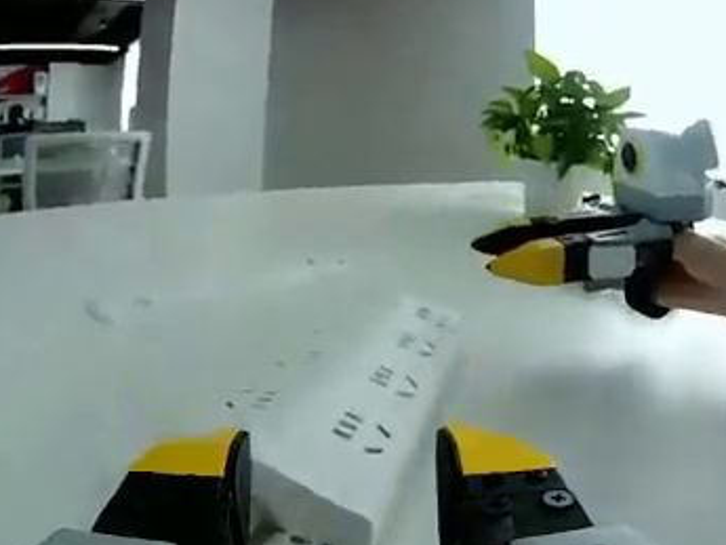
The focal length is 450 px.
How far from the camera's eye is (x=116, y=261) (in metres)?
0.44

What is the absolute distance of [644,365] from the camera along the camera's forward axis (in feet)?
0.93

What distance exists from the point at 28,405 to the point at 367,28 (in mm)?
3081

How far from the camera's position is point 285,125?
343.0 cm

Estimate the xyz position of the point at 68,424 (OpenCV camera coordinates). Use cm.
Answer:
(-14.4, 8.1, 17.8)

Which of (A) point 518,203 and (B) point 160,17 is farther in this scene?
(B) point 160,17

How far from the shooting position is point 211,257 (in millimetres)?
487

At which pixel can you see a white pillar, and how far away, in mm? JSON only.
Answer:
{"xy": [209, 45], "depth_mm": 2379}

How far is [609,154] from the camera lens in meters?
0.81

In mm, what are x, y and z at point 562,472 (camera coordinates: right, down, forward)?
(97, 98, 184)

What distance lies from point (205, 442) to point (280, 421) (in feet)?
0.24

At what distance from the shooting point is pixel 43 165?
3.636ft

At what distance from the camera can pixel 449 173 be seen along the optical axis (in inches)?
99.91

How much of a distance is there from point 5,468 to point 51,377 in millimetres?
90

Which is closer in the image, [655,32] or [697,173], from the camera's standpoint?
[697,173]

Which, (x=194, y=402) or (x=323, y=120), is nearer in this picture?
(x=194, y=402)

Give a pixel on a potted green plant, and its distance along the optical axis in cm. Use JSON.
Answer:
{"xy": [558, 129], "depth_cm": 80.9}

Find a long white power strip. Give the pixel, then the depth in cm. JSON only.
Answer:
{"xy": [356, 419], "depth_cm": 17.5}

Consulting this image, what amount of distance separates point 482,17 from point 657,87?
1075 mm

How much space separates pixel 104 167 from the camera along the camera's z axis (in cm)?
127.2
